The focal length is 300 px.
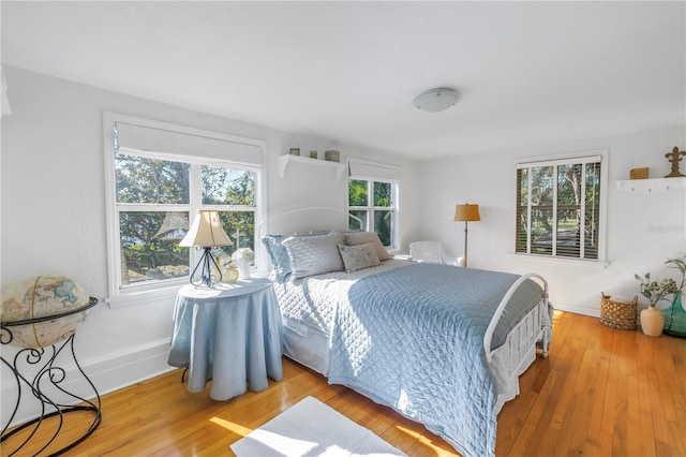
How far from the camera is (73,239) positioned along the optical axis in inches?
84.0

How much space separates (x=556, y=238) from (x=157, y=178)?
474cm

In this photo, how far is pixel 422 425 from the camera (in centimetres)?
191

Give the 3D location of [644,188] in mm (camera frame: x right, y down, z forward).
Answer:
(3401, -453, 3412)

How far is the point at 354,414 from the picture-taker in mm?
2006

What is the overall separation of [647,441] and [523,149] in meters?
3.51

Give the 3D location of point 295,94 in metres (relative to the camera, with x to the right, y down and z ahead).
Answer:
(-0.37, -1.03, 2.35)

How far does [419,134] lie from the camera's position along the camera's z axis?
3549 millimetres

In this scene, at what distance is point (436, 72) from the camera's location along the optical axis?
1.98m

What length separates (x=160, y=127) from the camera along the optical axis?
2.45m

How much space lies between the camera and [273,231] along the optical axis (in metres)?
3.27

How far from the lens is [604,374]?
2.46m

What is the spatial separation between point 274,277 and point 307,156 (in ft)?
5.00

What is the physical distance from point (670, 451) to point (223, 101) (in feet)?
12.1

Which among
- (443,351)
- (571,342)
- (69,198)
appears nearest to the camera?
(443,351)

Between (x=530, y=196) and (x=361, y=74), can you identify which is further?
(x=530, y=196)

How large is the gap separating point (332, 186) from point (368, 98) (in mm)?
1612

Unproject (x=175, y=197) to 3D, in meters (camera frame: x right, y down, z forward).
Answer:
(-1.47, -0.27, 2.65)

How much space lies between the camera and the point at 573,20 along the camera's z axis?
1.46 m

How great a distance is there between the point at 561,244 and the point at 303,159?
3.56 meters

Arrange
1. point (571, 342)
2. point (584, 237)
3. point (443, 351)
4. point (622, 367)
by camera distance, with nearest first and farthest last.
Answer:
point (443, 351)
point (622, 367)
point (571, 342)
point (584, 237)

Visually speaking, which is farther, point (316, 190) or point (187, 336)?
point (316, 190)
